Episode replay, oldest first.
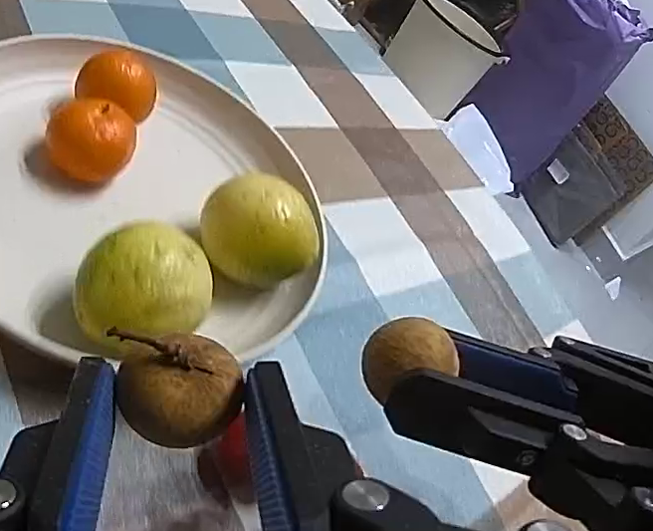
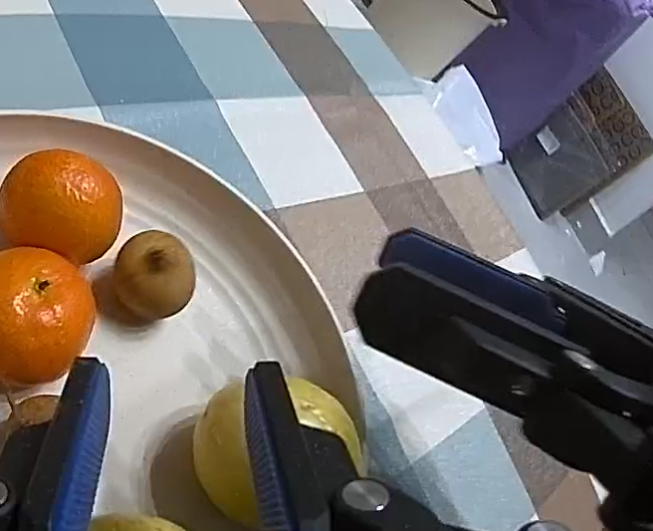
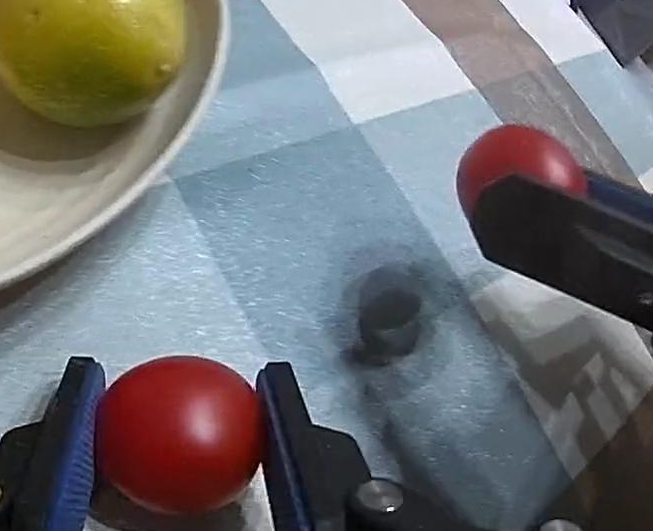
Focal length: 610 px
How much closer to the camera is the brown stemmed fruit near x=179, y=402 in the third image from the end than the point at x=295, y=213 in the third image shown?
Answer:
0.05 meters
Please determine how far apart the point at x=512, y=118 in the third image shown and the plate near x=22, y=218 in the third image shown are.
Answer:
0.18 meters
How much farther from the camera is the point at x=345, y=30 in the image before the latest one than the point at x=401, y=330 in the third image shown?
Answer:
0.25 meters
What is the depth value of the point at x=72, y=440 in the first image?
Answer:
0.09 meters
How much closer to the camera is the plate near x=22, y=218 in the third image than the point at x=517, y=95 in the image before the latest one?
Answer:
1.21 meters
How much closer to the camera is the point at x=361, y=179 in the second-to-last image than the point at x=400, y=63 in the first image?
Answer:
1.06 meters
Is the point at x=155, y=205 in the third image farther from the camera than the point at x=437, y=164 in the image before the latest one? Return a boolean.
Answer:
false
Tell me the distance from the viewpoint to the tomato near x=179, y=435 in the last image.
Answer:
0.10 meters
